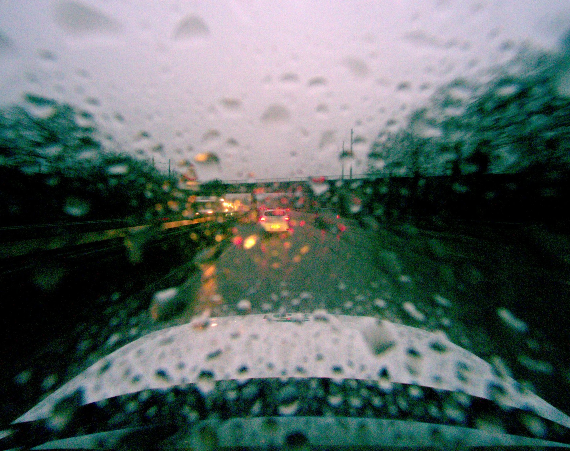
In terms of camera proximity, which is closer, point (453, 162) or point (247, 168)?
point (247, 168)

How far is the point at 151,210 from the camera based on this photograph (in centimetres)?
1171

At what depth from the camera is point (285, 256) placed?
1465 centimetres

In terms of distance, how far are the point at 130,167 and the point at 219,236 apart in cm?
447

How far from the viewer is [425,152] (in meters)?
26.6

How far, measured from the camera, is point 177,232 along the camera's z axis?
39.9 ft

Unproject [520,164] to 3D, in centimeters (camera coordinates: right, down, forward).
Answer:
(1011, -259, 1187)

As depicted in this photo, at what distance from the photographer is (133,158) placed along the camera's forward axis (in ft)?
34.7

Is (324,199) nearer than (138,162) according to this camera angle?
No

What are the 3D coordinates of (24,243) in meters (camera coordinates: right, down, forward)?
(-3.90, 0.27, 4.17)

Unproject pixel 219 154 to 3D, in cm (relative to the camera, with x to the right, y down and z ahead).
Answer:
(-290, -312, 1220)

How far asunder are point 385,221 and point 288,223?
1467cm

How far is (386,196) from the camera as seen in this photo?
33.1 meters

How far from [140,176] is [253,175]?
4.73 metres

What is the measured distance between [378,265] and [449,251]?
3483 millimetres

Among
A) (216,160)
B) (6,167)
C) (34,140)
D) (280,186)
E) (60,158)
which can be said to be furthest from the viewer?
(280,186)

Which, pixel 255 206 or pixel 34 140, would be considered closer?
pixel 255 206

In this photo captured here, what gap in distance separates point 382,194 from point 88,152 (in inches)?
1325

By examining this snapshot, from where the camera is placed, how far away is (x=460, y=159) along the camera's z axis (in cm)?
2789

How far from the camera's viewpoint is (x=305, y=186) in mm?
52743

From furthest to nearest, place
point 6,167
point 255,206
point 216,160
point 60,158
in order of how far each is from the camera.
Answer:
point 60,158 → point 6,167 → point 255,206 → point 216,160

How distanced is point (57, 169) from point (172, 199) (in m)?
24.1

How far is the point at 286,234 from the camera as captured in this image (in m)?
14.8
